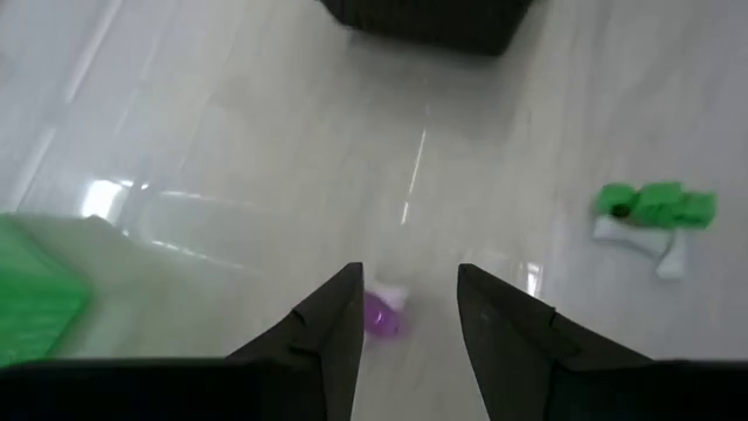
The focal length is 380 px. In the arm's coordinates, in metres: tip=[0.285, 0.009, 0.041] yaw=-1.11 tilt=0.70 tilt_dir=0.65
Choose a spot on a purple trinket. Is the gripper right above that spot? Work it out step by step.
Purple trinket: pixel (380, 313)
Where the gripper would land: (421, 299)
Gap right in the image ~ -0.017 m
Gap up in the image ~ -0.006 m
Image right, in the arm's axes = (cos(yaw), sin(yaw)) = (cos(-1.11), sin(-1.11)) = (0.445, -0.896)
Image up, in the arm's axes = (-sin(yaw), cos(yaw)) = (0.896, 0.445)
Move = gap right * image right + gap up * image up = -0.017 * (0.445, -0.896) + (-0.006) * (0.896, 0.445) = (-0.013, 0.013) m
New position = tip + move = (0.285, 0.009) + (-0.013, 0.013) = (0.272, 0.022) m
Distance to move = sqrt((-0.013)**2 + 0.013**2) = 0.018 m
Lined up (within 0.02 m)? 0.018 < 0.02, so yes
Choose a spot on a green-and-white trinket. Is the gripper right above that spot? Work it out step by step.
Green-and-white trinket: pixel (655, 211)
Where the gripper would land: (421, 299)
Gap right in the image ~ 0.086 m
Gap up in the image ~ 0.028 m
Image right, in the arm's axes = (cos(yaw), sin(yaw)) = (cos(-1.11), sin(-1.11)) = (0.445, -0.896)
Image up, in the arm's axes = (-sin(yaw), cos(yaw)) = (0.896, 0.445)
Move = gap right * image right + gap up * image up = 0.086 * (0.445, -0.896) + 0.028 * (0.896, 0.445) = (0.063, -0.065) m
New position = tip + move = (0.285, 0.009) + (0.063, -0.065) = (0.348, -0.056) m
Distance to move = sqrt(0.063**2 + (-0.065)**2) = 0.091 m
Lined up (within 0.02 m)? 0.091 >= 0.02, so no
